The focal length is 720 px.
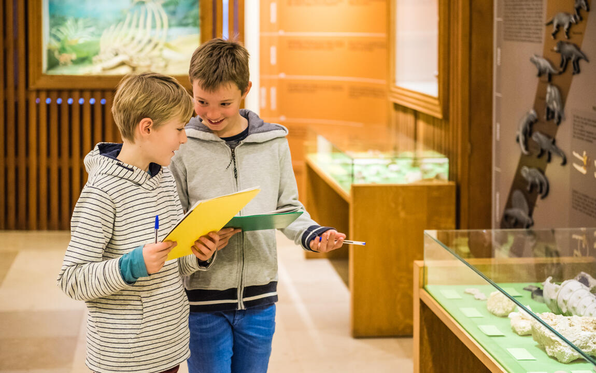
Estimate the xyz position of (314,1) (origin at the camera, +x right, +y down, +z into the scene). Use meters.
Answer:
(0.19, -2.14, 8.27)

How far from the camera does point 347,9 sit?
811cm

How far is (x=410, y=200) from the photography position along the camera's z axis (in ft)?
15.7

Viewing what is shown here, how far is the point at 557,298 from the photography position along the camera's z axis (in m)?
2.52

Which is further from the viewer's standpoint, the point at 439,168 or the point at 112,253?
the point at 439,168

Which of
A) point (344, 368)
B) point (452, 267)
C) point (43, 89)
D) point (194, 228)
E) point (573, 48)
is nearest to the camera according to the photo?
point (194, 228)

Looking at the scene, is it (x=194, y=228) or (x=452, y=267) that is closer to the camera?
(x=194, y=228)

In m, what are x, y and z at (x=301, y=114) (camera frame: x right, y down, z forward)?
(0.05, -0.86, 8.60)

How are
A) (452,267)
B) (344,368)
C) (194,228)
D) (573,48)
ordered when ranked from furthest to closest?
(344,368) > (573,48) > (452,267) > (194,228)

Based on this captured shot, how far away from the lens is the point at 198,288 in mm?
2289

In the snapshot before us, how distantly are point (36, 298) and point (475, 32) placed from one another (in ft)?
12.6

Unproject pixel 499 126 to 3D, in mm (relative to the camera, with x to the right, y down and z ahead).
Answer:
(1309, -391, 4645)

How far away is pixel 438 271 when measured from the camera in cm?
300

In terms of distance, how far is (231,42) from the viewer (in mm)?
2285

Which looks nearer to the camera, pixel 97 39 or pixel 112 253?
pixel 112 253

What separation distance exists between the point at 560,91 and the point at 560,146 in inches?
11.6

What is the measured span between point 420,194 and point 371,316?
89 centimetres

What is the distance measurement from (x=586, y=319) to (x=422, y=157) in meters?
2.78

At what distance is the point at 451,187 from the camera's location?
4.81 m

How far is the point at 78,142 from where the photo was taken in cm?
809

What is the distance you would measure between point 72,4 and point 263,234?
6.46 m

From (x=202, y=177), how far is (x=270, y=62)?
6.44m

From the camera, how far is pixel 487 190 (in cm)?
482
